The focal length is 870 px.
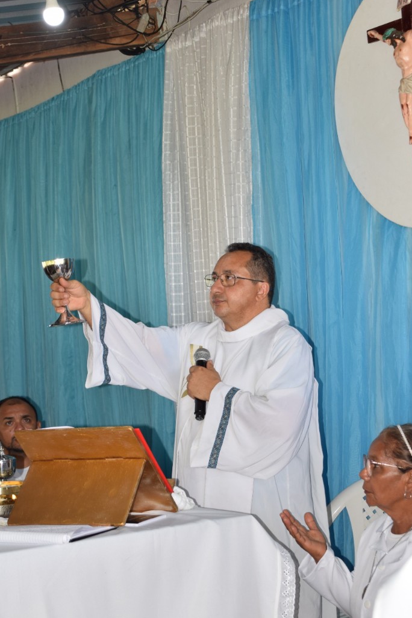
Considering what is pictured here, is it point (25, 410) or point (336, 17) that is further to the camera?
point (25, 410)

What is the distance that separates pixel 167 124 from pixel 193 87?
281mm

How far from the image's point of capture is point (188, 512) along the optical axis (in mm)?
2668

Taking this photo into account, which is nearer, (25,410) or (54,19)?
(54,19)

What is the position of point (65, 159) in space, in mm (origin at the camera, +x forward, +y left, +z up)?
(5947, 966, 1028)

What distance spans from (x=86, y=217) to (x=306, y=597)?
321 centimetres

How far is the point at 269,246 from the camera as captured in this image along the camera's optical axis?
443 centimetres

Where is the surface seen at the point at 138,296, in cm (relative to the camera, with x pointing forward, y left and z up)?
(535, 42, 8)

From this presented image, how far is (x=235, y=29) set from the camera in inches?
183

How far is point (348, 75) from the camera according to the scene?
3989 mm

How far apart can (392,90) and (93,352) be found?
1727 mm

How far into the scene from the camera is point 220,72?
4729 mm

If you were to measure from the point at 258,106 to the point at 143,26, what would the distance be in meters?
1.19

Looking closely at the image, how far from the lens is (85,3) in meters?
5.61

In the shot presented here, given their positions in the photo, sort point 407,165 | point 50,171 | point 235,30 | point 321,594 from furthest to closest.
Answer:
point 50,171, point 235,30, point 407,165, point 321,594

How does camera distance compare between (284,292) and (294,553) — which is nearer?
(294,553)

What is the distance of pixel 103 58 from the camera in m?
5.89

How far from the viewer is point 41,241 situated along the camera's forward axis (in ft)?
20.3

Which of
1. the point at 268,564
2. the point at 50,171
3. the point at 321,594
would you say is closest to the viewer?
the point at 268,564

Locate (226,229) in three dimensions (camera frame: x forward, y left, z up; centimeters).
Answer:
(465, -11, 42)

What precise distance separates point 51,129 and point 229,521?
13.7 feet

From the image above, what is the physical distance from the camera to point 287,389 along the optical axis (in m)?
3.44

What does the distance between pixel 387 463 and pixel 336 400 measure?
1202 millimetres
